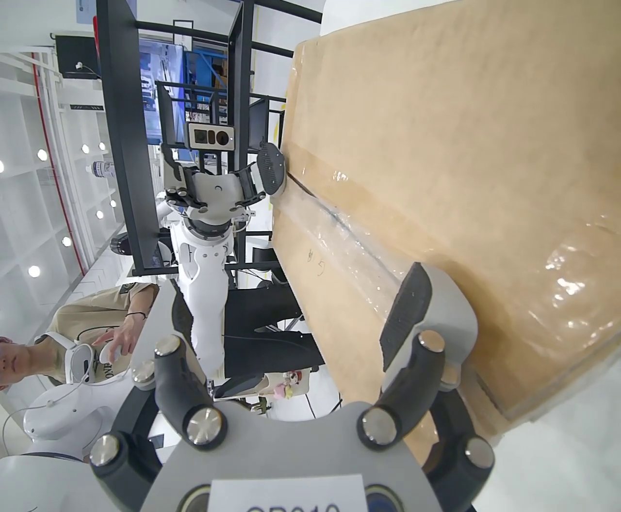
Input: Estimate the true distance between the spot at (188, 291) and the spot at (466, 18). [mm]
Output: The distance is about 489 mm.
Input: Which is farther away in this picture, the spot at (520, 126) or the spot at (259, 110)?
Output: That would be the spot at (259, 110).
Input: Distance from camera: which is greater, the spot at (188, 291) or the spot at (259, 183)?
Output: The spot at (188, 291) is the farther one.
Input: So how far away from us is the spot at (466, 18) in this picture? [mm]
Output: The camera is 85 mm from the spot at (466, 18).
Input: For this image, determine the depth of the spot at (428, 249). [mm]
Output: Depth: 106 mm.
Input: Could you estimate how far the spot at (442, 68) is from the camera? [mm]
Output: 97 mm.
